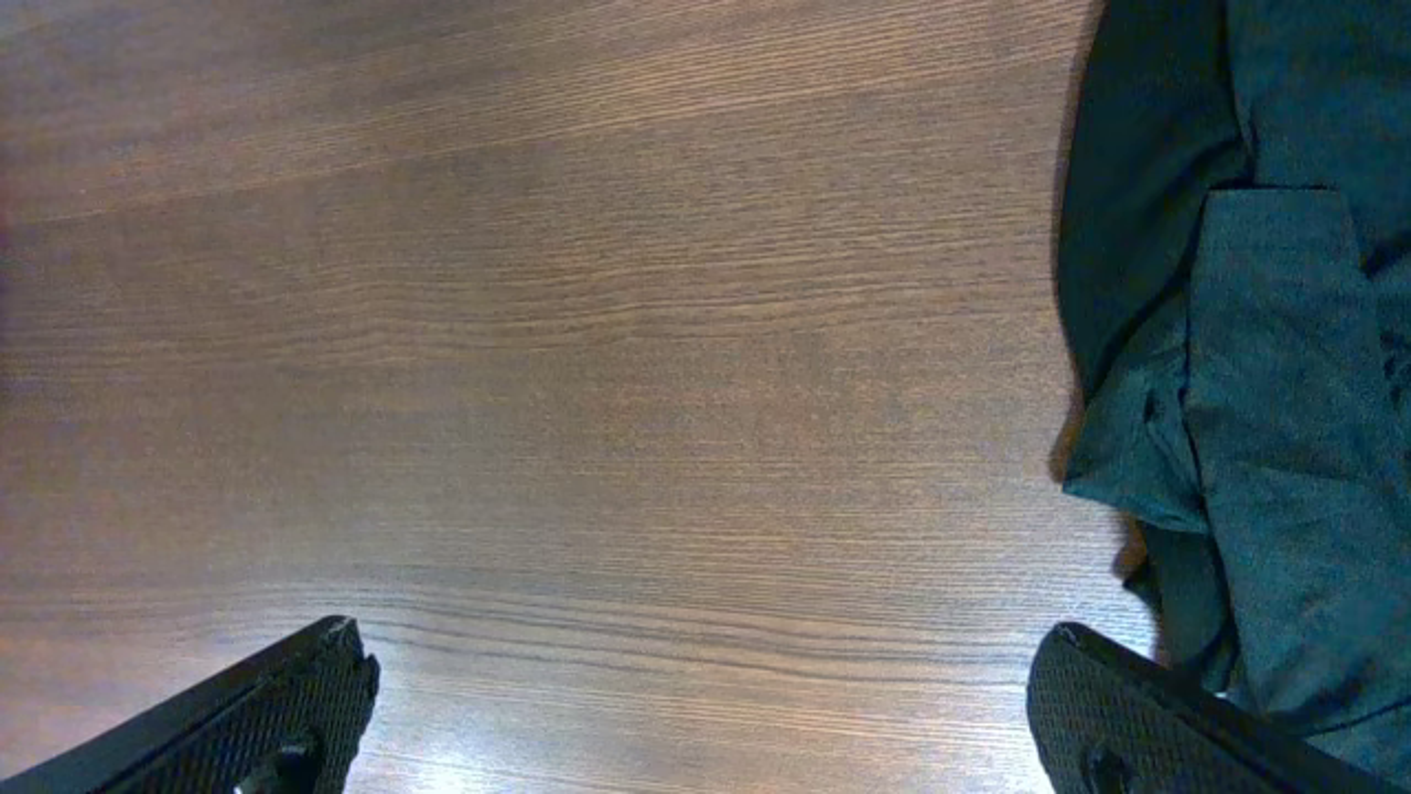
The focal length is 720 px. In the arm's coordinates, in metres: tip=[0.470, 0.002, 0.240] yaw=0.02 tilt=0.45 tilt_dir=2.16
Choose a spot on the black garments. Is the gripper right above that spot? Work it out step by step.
Black garments: at (1257, 331)
Going straight down, the gripper lands at: (836, 441)
Gap right in the image ≈ 0.158 m
Gap up in the image ≈ 0.050 m
Image right, in the arm's axes = (cos(yaw), sin(yaw)) = (cos(0.02), sin(0.02)) = (1.000, 0.020)
Image up, in the arm's axes = (-sin(yaw), cos(yaw)) = (-0.020, 1.000)
Move = gap right × image right + gap up × image up = 0.158 × (1.000, 0.020) + 0.050 × (-0.020, 1.000) = (0.157, 0.053) m
New position = tip + move = (0.470, 0.002) + (0.157, 0.053) = (0.627, 0.055) m
Distance to move = √(0.157² + 0.053²) = 0.166 m
Lined up (within 0.02 m)? 0.166 ≥ 0.02, so no
